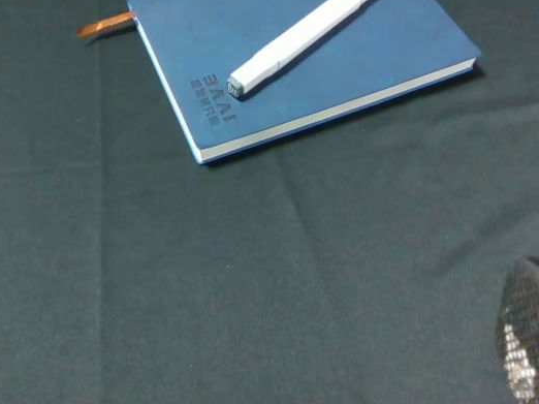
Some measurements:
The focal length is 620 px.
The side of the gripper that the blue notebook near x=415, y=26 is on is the right.
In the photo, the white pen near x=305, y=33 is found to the right of the gripper.
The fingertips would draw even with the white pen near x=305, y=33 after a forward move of 32.1 centimetres.
